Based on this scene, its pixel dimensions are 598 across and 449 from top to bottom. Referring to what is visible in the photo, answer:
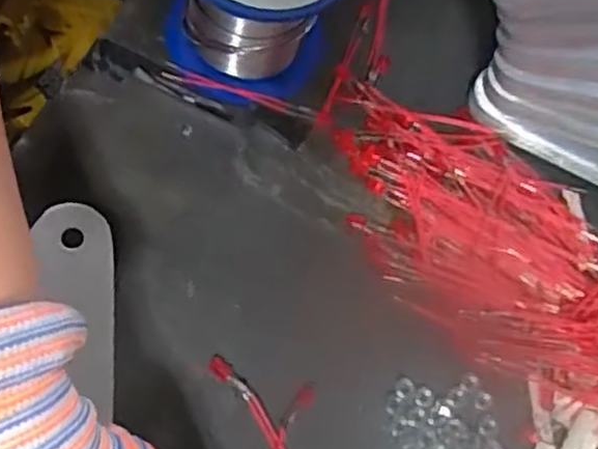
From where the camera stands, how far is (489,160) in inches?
12.02

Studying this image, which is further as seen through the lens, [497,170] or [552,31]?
[497,170]

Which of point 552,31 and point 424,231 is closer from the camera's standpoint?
point 552,31

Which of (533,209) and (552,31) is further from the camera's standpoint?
(533,209)

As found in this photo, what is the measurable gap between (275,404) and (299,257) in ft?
0.18

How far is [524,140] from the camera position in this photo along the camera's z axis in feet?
1.02

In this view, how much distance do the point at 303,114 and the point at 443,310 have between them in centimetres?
9.3

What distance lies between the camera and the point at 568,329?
282 mm

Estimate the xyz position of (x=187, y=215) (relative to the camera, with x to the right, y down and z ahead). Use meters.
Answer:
(-0.044, -0.004, 0.277)

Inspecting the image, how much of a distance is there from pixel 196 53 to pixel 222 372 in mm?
129

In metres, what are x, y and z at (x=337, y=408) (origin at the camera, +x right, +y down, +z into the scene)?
(0.012, 0.064, 0.264)

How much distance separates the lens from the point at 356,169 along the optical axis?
0.970 feet

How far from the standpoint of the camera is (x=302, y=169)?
293mm

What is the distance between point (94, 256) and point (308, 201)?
87 mm

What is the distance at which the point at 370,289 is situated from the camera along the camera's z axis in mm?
281

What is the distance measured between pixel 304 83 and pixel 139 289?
111 millimetres

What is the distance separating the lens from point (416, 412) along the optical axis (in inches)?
10.60

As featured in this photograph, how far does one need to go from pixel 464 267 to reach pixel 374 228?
0.116 ft

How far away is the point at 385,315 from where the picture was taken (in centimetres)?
27.9

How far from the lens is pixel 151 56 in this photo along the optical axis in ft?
0.97

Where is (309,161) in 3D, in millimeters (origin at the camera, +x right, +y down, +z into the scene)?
(3, -26, 294)
